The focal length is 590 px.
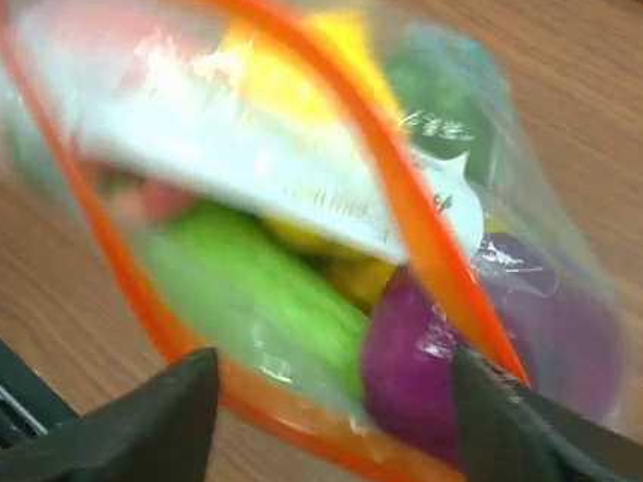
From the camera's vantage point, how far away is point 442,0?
351 mm

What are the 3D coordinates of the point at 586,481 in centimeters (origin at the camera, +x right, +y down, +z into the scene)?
(3.2, 2.9, 6.7)

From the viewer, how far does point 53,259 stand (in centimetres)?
37.6

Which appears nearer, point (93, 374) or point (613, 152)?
point (613, 152)

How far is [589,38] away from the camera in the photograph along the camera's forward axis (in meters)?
0.322

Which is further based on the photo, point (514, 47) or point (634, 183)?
point (514, 47)

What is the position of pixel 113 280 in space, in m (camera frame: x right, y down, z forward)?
(-0.126, 0.024, 0.360)

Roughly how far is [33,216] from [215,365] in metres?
0.293

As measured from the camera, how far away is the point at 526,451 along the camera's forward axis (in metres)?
0.088

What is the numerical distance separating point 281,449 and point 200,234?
219 millimetres

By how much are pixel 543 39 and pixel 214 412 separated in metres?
0.281

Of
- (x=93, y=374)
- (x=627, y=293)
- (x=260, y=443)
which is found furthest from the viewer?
(x=93, y=374)

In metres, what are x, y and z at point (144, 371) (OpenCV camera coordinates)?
(-0.102, 0.076, 0.341)

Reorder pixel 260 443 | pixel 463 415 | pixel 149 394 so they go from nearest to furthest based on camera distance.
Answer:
pixel 149 394 → pixel 463 415 → pixel 260 443

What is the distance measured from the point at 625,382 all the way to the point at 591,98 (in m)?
0.148

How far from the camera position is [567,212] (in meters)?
0.302

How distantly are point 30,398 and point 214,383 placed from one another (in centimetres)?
27.0

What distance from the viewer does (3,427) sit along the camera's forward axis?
35.1cm

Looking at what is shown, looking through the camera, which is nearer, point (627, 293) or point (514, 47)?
point (627, 293)

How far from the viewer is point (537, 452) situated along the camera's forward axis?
83mm

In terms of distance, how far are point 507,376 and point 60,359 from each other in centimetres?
31.3

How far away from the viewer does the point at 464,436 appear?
0.130m

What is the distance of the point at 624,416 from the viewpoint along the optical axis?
0.271m
